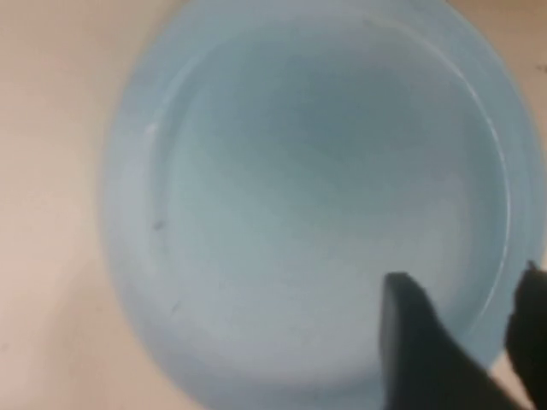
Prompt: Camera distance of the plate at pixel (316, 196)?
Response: Approximately 22.3cm

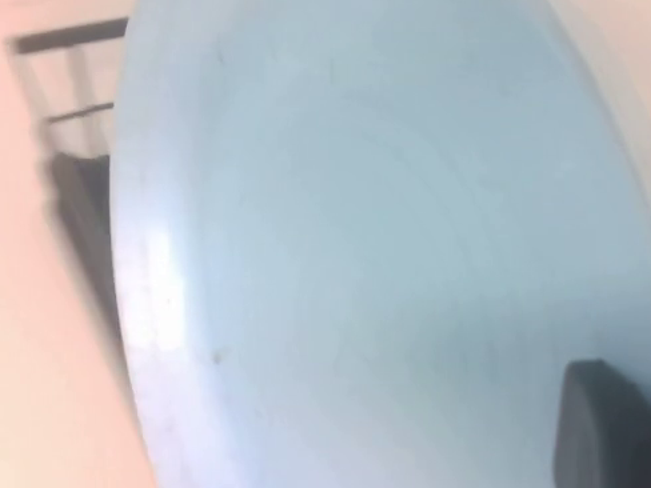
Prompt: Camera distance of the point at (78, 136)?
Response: Approximately 58.2cm

